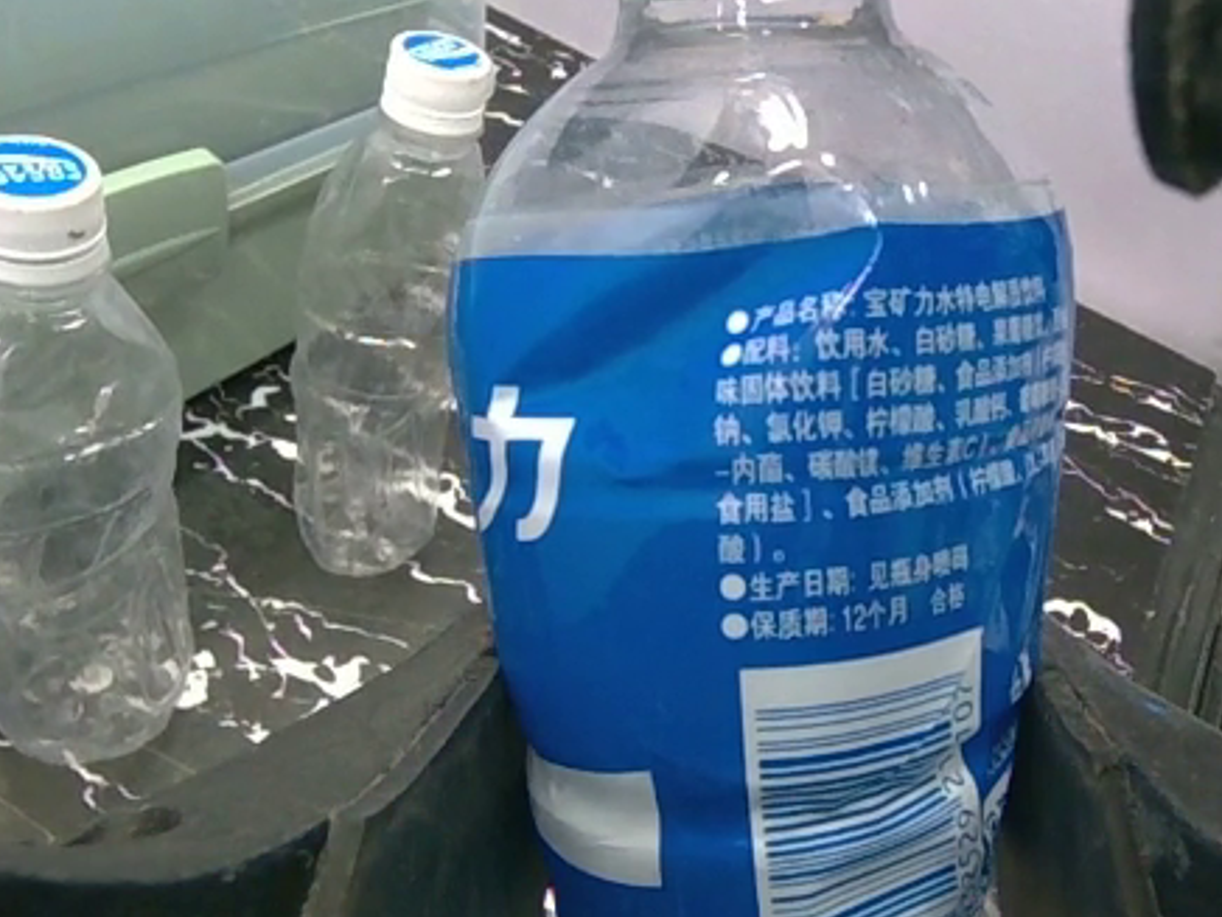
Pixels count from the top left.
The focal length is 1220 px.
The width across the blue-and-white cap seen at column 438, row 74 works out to 3.1 centimetres.
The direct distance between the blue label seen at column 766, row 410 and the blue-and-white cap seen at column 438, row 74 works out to 31.8 centimetres.
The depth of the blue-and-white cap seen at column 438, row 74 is 36.6 centimetres.
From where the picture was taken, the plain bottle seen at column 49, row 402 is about 29.5 centimetres away.
